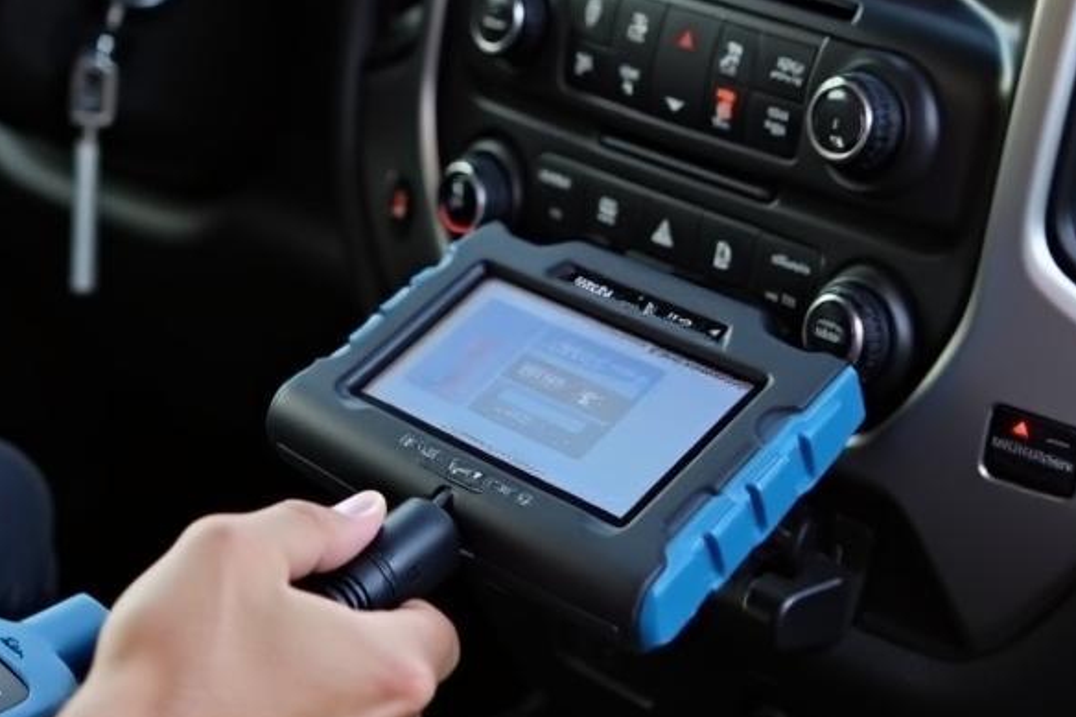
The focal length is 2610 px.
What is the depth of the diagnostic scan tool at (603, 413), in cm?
107.7
